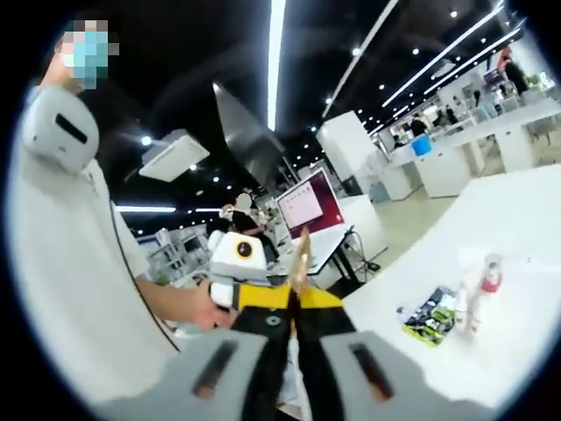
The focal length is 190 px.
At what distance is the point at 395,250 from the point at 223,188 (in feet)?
16.021

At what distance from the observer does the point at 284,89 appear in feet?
9.453

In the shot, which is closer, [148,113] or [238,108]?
[238,108]

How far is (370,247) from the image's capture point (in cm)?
214.2

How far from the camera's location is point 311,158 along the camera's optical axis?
5396 mm

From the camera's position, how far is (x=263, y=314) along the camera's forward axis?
0.258ft

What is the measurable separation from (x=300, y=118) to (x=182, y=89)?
3193 mm

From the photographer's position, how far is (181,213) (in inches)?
198.80

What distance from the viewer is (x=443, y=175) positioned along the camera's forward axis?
2.160 m

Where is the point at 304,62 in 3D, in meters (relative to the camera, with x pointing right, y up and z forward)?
(0.212, 2.373, 2.357)

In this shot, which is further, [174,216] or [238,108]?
[174,216]

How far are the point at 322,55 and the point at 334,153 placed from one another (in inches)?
115.04

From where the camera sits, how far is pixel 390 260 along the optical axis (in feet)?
6.272

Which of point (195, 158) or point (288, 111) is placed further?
point (288, 111)

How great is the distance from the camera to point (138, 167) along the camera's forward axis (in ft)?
6.562

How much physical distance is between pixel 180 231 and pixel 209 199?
1369 millimetres

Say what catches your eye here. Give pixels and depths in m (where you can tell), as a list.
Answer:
- red-framed monitor (308, 203): 0.805 m
- green packet (429, 317): 0.273 m
- gold wrapper (301, 254)
- bench (517, 228)

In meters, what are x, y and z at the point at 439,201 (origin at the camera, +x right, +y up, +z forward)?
(2.484, 0.078, 2.351)
